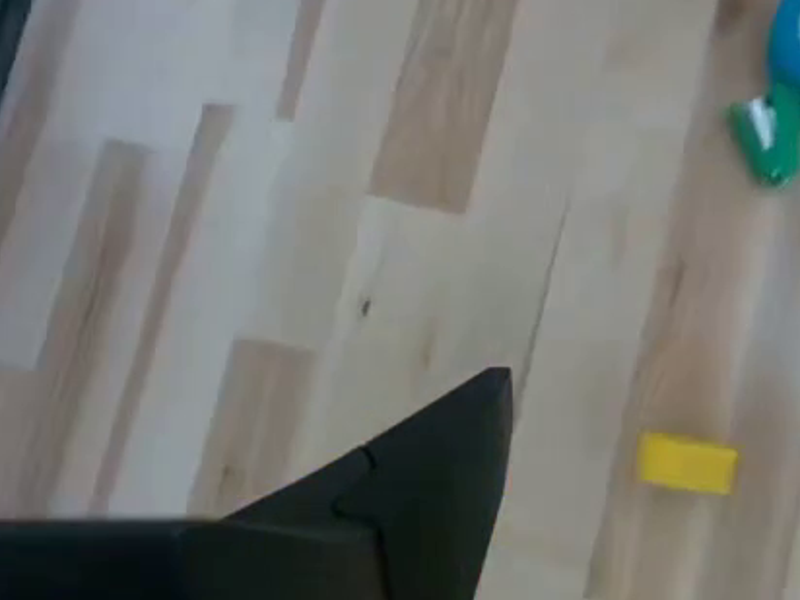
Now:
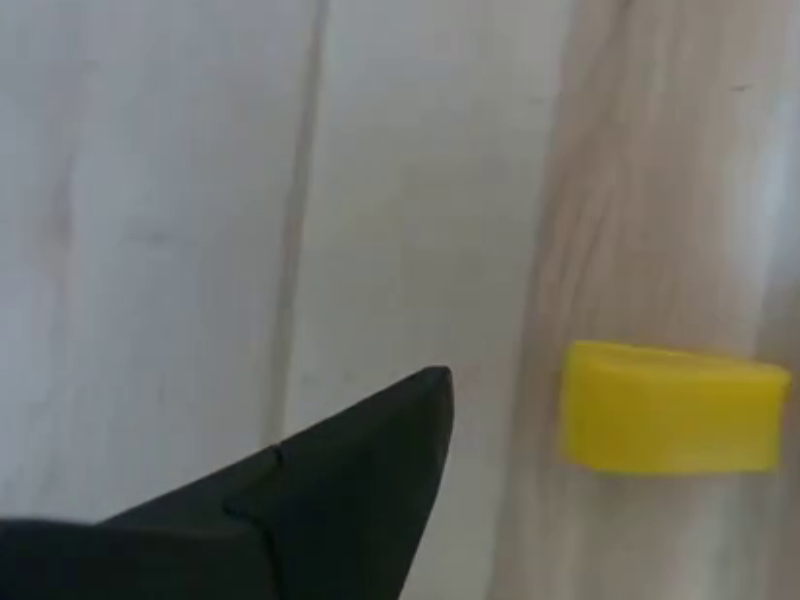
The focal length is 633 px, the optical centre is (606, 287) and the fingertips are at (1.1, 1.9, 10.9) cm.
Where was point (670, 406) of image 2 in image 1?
[685, 460]
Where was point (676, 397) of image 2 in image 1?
[688, 456]
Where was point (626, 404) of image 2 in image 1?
[667, 457]
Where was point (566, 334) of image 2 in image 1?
[641, 428]
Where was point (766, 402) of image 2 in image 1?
[727, 464]
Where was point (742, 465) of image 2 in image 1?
[716, 489]
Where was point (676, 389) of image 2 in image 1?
[688, 453]
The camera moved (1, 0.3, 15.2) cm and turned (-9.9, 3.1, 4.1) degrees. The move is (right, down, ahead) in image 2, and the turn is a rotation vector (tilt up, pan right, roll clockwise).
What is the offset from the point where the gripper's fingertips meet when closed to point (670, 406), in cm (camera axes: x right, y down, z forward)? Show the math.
Match in image 1: (685, 460)
Lens distortion: small
Corrected for the turn = (685, 460) rotated by (9.9, -3.1, -4.1) degrees = (656, 342)
Shift in y = 342 − 406 = -64 px
Pixels from centre = 342 − 287 = 55 px
Depth = (focal length × move down − pixels from centre × move ahead) / shift = (633 × 0.3 − 55 × 15.2) / (-64) = (189.9 − 836) / (-64) = -646.1 / (-64) = 10.1 cm
Right of the camera = (x − centre x) × depth / focal length = (670 − 606) × 10.1 / 633 = 1.0 cm
Down from the camera = (y − centre y) × depth / focal length = (406 − 287) × 10.1 / 633 = 1.9 cm
Offset = (right, down, depth) − fingertips = (1.0, 1.9, 10.1) − (1.1, 1.9, 10.9) = (-0.1, 0.0, -0.8) cm
Between the fingers? yes
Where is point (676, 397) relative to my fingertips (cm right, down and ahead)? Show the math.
Match in image 1: (688, 456)
Lens distortion: small
Corrected for the turn = (688, 456) rotated by (9.9, -3.1, -4.1) degrees = (659, 338)
Shift in y = 338 − 397 = -59 px
Pixels from centre = 338 − 287 = 51 px
Depth = (focal length × move down − pixels from centre × move ahead) / shift = (633 × 0.3 − 51 × 15.2) / (-59) = (189.9 − 775.2) / (-59) = -585.3 / (-59) = 9.9 cm
Right of the camera = (x − centre x) × depth / focal length = (676 − 606) × 9.9 / 633 = 1.1 cm
Down from the camera = (y − centre y) × depth / focal length = (397 − 287) × 9.9 / 633 = 1.7 cm
Offset = (right, down, depth) − fingertips = (1.1, 1.7, 9.9) − (1.1, 1.9, 10.9) = (0.0, -0.2, -1.0) cm
Between the fingers? yes
